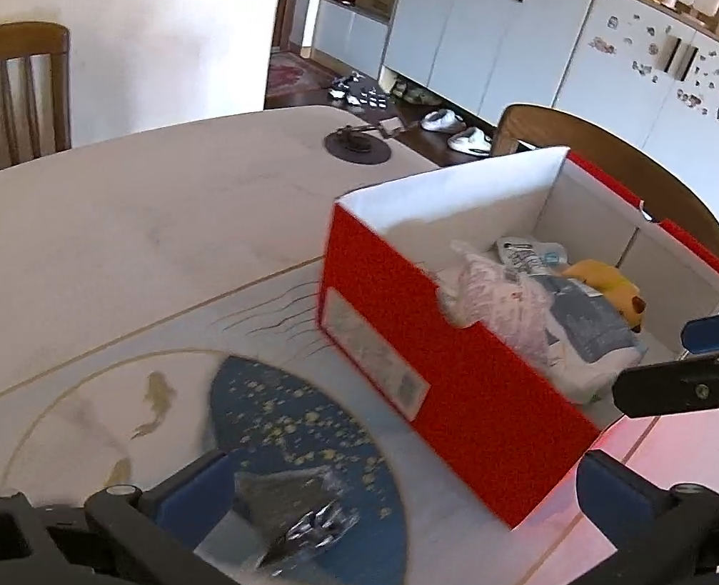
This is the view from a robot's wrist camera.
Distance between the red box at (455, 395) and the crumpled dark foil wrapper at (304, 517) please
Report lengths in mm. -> 107mm
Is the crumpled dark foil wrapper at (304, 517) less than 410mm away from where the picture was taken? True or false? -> True
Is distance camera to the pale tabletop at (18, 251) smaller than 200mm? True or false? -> False
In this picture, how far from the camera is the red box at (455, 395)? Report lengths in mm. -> 293mm
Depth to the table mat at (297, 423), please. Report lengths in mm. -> 326mm
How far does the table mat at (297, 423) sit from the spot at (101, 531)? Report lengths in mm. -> 252mm
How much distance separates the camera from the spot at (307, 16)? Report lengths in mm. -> 2838mm
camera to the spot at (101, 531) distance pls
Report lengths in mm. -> 77mm
